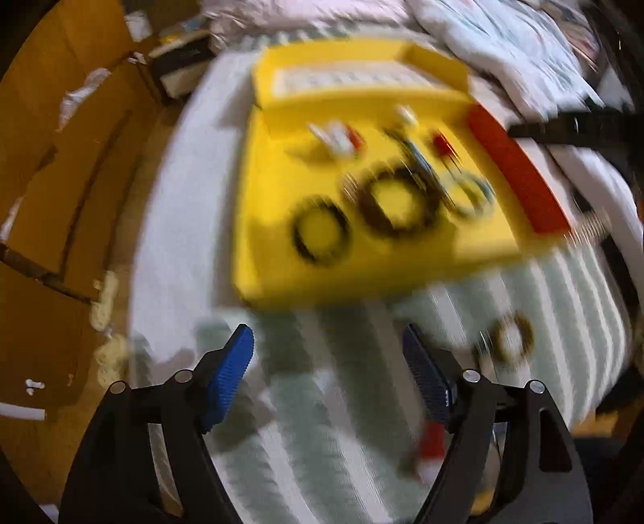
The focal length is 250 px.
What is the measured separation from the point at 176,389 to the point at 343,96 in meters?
0.362

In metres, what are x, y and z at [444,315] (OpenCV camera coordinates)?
(0.117, 0.051, 0.218)

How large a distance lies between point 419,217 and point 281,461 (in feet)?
0.880

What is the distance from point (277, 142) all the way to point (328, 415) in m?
0.339

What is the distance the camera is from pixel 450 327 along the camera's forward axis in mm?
213

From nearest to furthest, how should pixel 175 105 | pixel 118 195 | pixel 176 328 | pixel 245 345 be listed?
pixel 245 345, pixel 176 328, pixel 118 195, pixel 175 105

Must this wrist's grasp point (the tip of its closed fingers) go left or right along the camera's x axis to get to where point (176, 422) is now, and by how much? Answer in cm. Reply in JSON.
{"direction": "left", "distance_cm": 4.3}

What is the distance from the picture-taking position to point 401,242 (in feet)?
0.773

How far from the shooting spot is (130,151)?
2.562ft

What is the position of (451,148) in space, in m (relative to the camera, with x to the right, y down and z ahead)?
(0.169, -0.151, 0.272)

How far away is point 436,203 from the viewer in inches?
9.39

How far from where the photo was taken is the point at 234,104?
365 millimetres

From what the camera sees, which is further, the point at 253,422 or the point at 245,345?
the point at 253,422

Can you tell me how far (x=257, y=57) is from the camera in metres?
0.461

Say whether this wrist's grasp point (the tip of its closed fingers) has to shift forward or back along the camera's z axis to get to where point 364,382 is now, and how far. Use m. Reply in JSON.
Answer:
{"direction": "forward", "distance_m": 0.071}

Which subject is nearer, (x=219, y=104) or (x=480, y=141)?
(x=480, y=141)

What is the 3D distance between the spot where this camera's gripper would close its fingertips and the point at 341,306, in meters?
0.100

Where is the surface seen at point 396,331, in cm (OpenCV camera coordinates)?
(6.8, 6.4, 21.8)

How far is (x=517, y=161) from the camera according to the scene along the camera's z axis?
0.220 m

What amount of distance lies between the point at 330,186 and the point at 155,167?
1110mm

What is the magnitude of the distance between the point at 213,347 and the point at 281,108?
0.312m

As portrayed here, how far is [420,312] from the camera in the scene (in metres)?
0.222

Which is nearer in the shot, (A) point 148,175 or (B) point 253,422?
(B) point 253,422

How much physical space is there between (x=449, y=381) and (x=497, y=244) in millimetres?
220

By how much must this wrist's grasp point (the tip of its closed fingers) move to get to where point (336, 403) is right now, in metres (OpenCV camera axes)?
(0.011, 0.089, 0.063)

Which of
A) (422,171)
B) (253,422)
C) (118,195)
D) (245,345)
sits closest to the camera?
(245,345)

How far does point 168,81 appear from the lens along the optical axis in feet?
3.169
